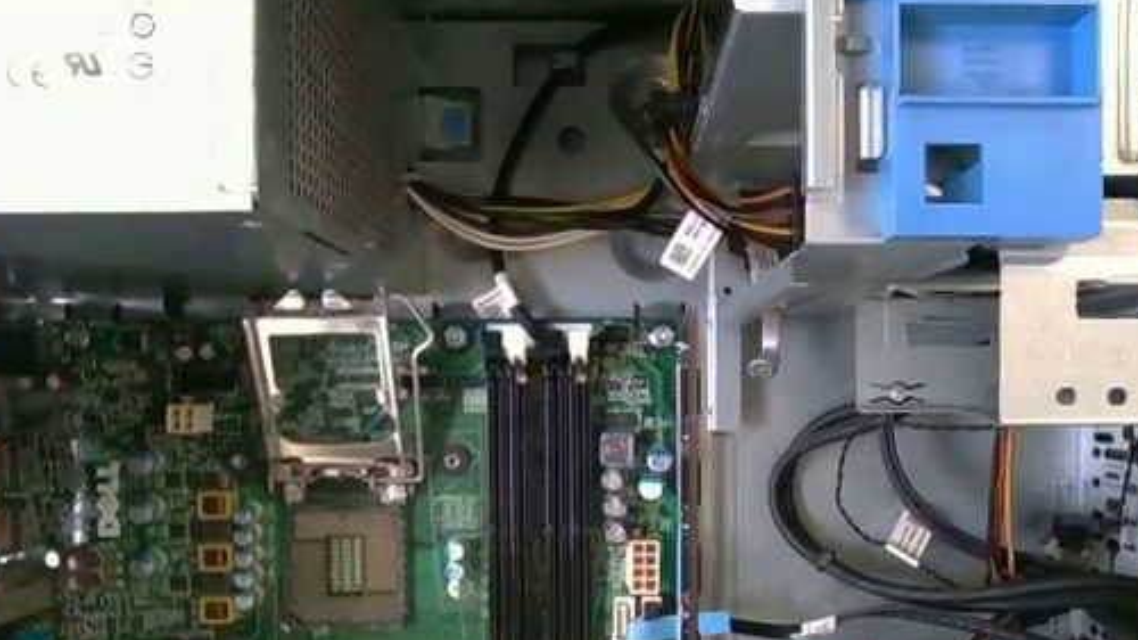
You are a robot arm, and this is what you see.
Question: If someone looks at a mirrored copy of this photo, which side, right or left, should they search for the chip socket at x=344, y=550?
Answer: Right

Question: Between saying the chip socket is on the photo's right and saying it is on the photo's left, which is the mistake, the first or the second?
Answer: The first

